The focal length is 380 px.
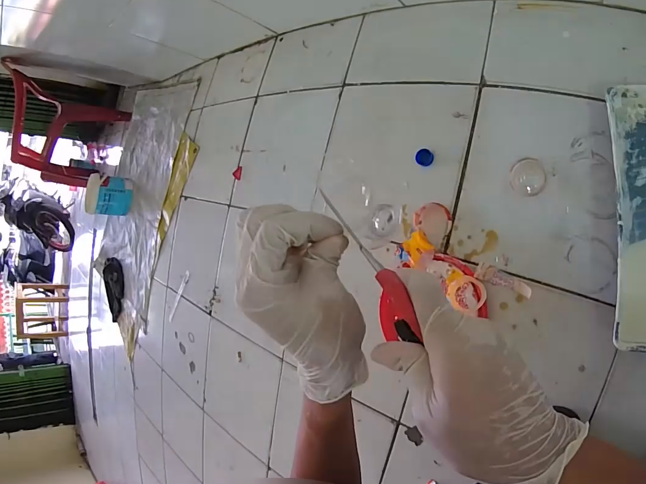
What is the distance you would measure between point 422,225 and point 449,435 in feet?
1.527

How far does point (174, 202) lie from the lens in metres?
1.227

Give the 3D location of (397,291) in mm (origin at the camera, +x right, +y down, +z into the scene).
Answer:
(44, 29, 221)

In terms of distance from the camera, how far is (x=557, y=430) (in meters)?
0.163

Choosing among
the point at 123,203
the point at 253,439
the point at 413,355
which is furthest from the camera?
the point at 123,203

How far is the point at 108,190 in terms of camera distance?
4.781 ft

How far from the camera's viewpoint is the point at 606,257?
1.349 feet

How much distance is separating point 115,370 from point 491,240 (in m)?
1.846

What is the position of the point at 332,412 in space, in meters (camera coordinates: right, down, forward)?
(0.005, 0.127, 0.263)

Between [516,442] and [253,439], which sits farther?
[253,439]

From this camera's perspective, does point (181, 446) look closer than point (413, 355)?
No

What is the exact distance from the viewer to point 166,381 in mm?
1211

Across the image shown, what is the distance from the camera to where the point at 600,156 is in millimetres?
434

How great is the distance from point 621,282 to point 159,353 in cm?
137.0

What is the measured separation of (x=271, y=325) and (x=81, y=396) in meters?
3.166

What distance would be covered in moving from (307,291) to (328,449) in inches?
6.01

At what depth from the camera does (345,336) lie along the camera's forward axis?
0.760 feet

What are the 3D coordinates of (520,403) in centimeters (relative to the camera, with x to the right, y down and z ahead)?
(10.5, 8.6, 16.9)

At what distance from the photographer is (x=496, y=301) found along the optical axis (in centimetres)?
51.6

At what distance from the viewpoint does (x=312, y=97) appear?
82.7 centimetres

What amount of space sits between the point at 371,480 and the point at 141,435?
1311mm

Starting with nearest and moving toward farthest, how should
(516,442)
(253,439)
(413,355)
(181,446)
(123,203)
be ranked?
(516,442)
(413,355)
(253,439)
(181,446)
(123,203)

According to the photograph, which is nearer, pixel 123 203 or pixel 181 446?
pixel 181 446
